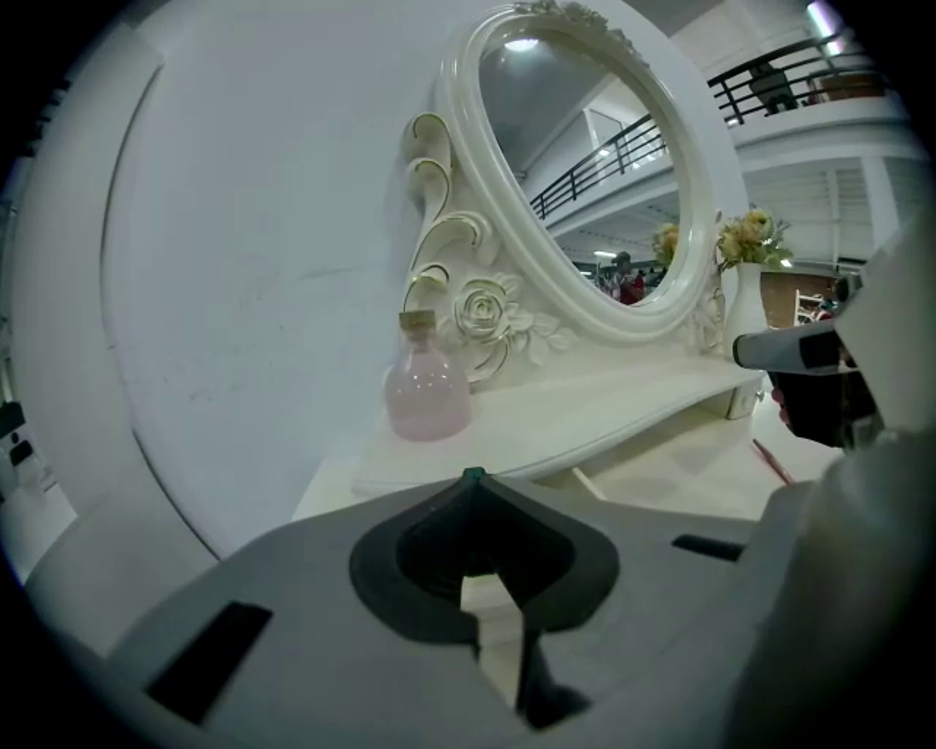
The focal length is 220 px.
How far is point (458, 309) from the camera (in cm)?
21.7
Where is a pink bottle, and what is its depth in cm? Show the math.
Pixel: (427, 397)
Endpoints: (419, 310), (431, 438)
Span in pixels = √((431 - 419)² + (438 - 310)²) = 129 px
Physical span ≈ 10.6 cm
Distance = focal length · physical span / span in pixels = 220 · 10.6 / 129 = 18.1 cm
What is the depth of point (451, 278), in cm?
22.3
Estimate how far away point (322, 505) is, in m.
0.201
